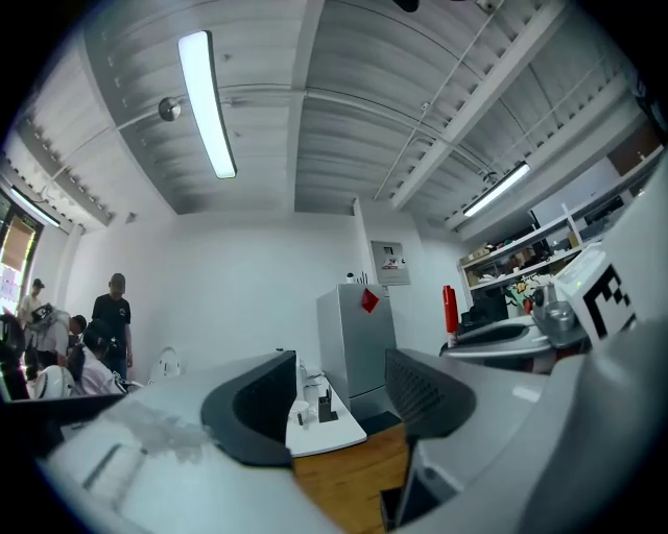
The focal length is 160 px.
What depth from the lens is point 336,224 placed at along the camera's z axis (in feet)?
6.827

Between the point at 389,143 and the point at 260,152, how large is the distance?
52.92 inches

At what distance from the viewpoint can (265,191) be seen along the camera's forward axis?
1789 millimetres

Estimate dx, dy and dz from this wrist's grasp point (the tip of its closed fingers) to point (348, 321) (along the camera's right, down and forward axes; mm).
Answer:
(54, 305, 993)

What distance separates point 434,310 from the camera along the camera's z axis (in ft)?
6.067

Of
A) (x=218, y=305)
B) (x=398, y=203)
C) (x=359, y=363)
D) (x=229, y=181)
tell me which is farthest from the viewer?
(x=398, y=203)

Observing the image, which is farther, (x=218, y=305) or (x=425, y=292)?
(x=425, y=292)

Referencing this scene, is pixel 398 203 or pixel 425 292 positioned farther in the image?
pixel 398 203

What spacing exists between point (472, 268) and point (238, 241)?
3683 mm

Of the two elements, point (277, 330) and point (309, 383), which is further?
point (277, 330)

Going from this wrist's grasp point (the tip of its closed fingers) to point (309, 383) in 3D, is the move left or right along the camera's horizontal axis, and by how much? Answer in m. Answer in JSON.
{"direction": "left", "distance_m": 0.238}

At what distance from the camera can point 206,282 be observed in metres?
1.414

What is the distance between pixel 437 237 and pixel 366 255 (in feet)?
5.685

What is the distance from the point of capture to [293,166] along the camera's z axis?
134.4 centimetres

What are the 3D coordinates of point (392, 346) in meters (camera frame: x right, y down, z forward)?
(0.441, 0.619, 1.195)

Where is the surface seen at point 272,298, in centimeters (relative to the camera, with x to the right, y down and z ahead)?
(-69.3, 28.1, 156.0)

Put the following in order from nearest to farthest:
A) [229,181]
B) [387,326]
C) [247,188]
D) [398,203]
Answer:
[387,326], [229,181], [247,188], [398,203]

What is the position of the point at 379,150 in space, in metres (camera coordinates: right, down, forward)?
(0.433, -1.320, 1.437)

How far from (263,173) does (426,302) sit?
98.74 inches

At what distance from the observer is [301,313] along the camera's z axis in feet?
5.209

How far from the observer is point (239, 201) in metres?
1.813

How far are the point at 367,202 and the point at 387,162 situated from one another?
0.628 meters

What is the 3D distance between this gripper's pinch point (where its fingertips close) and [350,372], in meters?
1.084

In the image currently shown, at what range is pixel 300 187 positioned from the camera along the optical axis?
1.840 m

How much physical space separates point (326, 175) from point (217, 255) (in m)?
1.576

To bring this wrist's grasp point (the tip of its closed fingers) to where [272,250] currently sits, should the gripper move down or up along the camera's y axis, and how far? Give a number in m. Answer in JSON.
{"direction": "up", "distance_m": 0.298}

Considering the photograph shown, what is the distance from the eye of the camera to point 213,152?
2.752 ft
